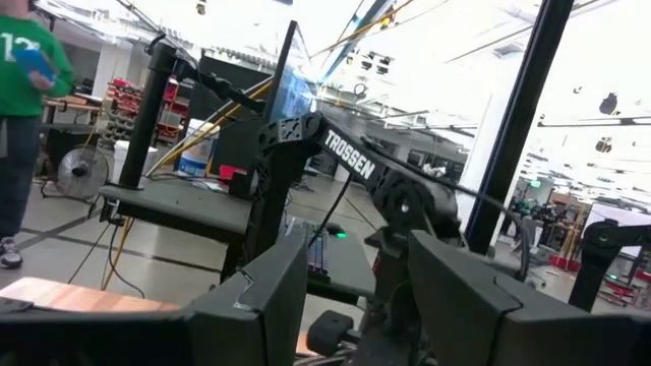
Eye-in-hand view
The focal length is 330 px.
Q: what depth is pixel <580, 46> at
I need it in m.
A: The camera is separated from pixel <580, 46> by 3.34 m.
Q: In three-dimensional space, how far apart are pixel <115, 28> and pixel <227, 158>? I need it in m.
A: Measured in 3D, the distance from pixel <115, 28> to pixel <227, 158> is 4.19 m.
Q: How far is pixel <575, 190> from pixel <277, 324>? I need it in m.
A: A straight line from pixel <575, 190> to pixel <277, 324> would be 4.92 m long.
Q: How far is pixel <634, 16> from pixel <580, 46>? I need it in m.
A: The vector from pixel <634, 16> to pixel <580, 46> has a length of 0.42 m.
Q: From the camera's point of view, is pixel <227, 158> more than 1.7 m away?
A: No.
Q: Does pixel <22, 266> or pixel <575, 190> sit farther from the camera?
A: For pixel <22, 266> versus pixel <575, 190>, the deeper object is pixel <575, 190>.
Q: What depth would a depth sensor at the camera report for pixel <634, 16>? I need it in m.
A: Measured from the camera, pixel <634, 16> is 3.00 m away.
